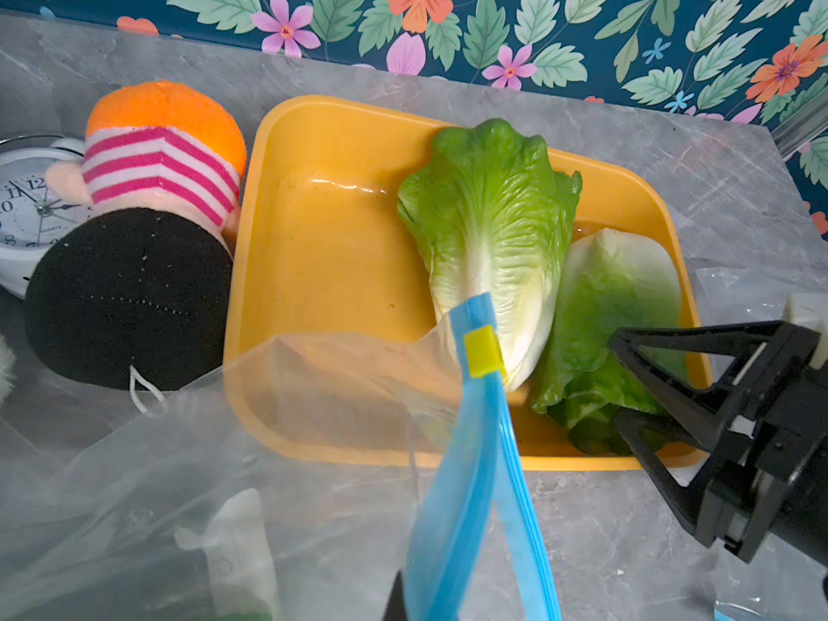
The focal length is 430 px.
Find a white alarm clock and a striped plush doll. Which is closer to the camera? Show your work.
White alarm clock: at (13, 216), depth ≈ 26.0 cm
Striped plush doll: at (126, 300), depth ≈ 21.9 cm
Comparison: 21.9 < 26.0
Answer: striped plush doll
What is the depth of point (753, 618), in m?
0.355
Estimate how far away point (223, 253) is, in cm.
25.7
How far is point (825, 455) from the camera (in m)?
0.183
